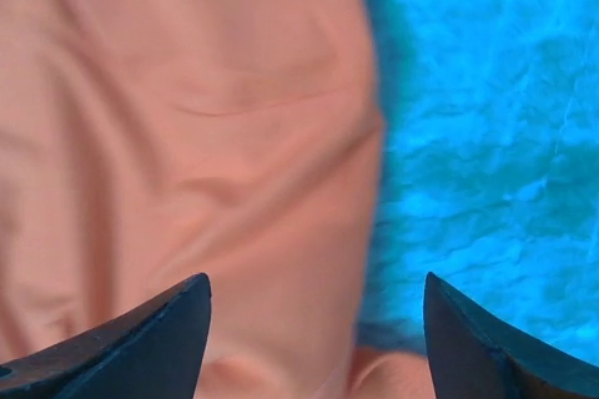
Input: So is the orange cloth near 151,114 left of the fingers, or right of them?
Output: left
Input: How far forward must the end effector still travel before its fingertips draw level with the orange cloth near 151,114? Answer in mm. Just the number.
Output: 96
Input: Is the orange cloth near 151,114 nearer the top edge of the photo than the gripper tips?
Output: yes
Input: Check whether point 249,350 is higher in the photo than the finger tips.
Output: no
